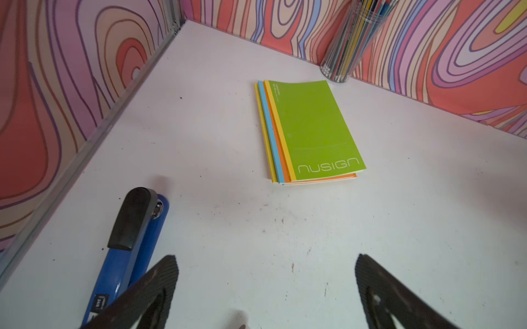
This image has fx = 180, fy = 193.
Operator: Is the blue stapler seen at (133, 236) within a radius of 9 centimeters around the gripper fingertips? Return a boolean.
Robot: False
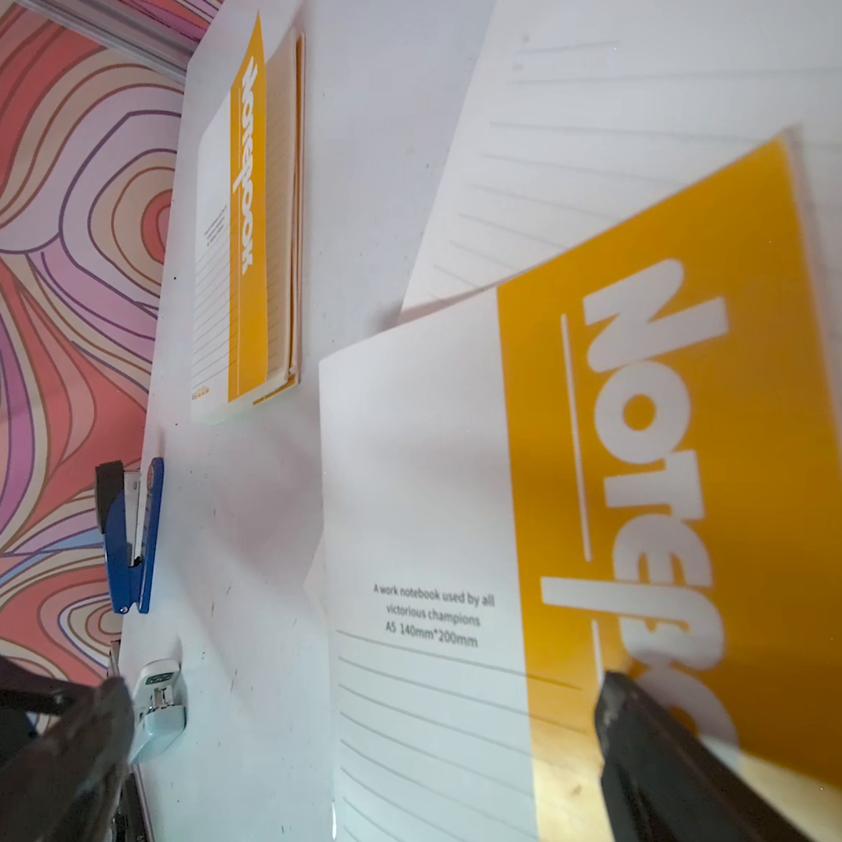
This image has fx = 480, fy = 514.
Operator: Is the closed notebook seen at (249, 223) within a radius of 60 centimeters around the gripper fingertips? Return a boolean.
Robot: True
